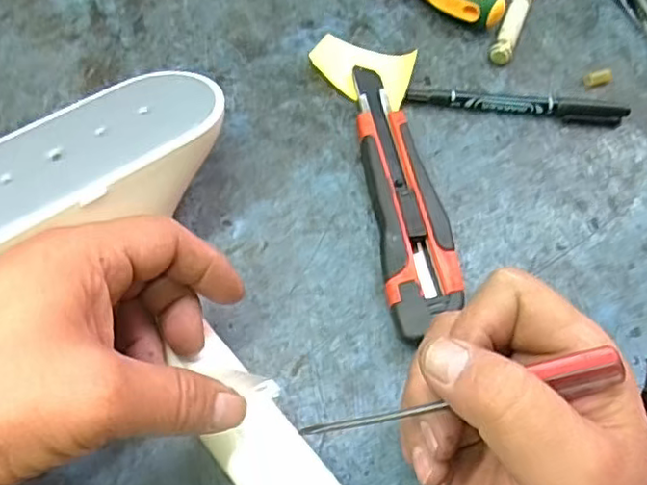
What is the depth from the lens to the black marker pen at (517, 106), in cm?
40.4
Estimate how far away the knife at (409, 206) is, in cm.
36.1
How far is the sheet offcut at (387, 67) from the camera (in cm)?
40.7
